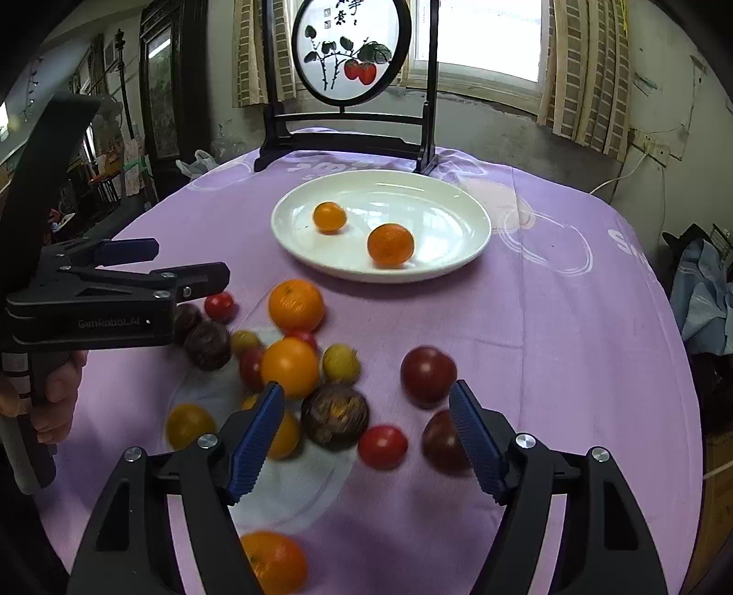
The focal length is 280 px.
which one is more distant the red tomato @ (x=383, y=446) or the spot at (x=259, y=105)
The spot at (x=259, y=105)
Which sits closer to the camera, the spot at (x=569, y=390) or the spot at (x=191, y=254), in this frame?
The spot at (x=569, y=390)
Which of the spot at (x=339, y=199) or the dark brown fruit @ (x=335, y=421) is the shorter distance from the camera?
The dark brown fruit @ (x=335, y=421)
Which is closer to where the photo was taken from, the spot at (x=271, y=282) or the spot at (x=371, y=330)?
The spot at (x=371, y=330)
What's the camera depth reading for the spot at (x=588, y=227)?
34.4 cm
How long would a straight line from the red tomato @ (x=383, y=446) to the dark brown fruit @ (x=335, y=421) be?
3.3 cm
